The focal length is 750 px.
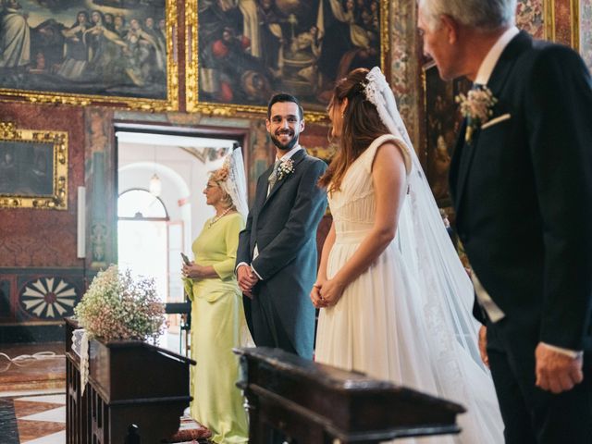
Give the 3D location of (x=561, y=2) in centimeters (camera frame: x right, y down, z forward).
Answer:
(385, -318, 1092)

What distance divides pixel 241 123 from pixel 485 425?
986 centimetres

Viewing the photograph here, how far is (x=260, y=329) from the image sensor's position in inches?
180

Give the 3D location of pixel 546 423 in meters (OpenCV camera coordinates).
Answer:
(0.63, 0.51, 1.91)

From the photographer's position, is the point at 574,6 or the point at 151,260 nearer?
the point at 574,6

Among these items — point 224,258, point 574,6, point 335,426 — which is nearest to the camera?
point 335,426

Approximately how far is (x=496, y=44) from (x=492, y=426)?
2.05m

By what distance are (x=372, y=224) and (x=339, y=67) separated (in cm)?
1041

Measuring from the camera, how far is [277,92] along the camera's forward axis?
13.1 meters

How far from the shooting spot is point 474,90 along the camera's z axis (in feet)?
6.82

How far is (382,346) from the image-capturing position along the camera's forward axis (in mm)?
3289

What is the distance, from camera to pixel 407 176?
3.51 m

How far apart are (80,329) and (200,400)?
152cm

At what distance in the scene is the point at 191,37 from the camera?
41.3 feet

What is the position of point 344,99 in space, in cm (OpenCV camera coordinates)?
(23, -58, 356)

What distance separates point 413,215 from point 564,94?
195 cm

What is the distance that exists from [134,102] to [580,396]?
11.1 meters

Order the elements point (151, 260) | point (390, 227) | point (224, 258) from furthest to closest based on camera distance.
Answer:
point (151, 260) > point (224, 258) > point (390, 227)

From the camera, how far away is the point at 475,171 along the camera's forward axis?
6.82 ft

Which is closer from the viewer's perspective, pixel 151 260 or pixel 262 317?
pixel 262 317

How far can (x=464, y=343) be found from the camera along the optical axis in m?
3.72

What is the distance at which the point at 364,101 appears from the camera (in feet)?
11.6

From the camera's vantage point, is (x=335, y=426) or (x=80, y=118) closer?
(x=335, y=426)
